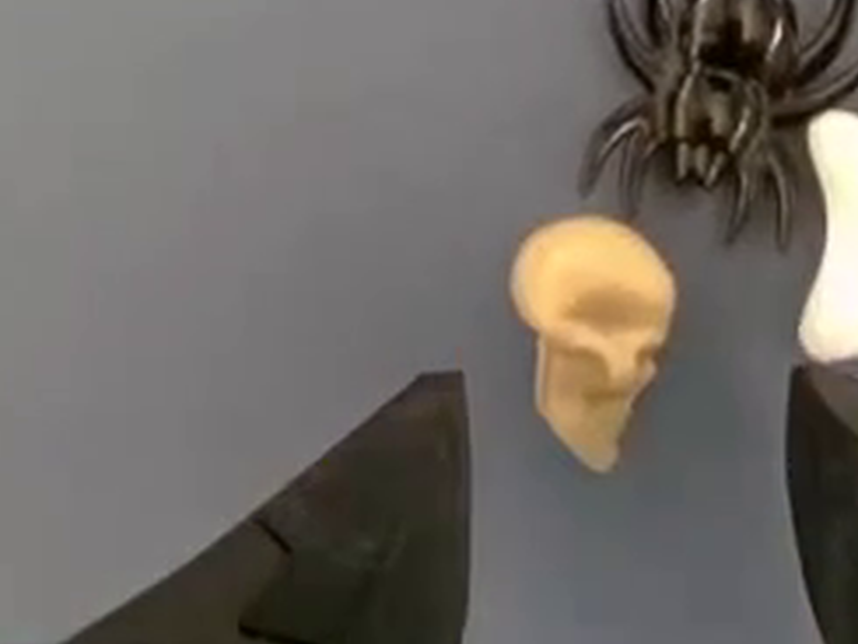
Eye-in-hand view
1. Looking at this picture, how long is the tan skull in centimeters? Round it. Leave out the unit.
2
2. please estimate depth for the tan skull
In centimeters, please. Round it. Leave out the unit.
11
